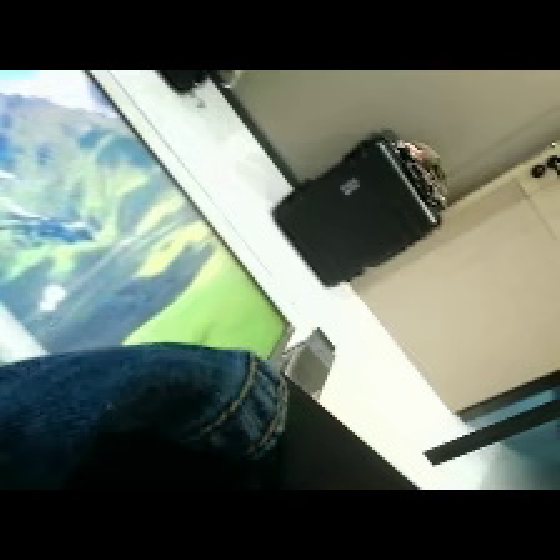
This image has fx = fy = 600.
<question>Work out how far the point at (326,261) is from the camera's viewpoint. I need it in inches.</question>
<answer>Approximately 44.8 inches.</answer>
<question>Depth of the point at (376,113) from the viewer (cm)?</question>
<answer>Approximately 119.9 centimeters.</answer>
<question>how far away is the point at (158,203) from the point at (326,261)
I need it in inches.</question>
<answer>Approximately 18.0 inches.</answer>
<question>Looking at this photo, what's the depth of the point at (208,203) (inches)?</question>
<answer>Approximately 33.9 inches.</answer>
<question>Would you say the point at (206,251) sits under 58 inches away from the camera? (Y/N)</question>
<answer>Y.</answer>
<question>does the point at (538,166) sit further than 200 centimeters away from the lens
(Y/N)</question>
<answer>N.</answer>
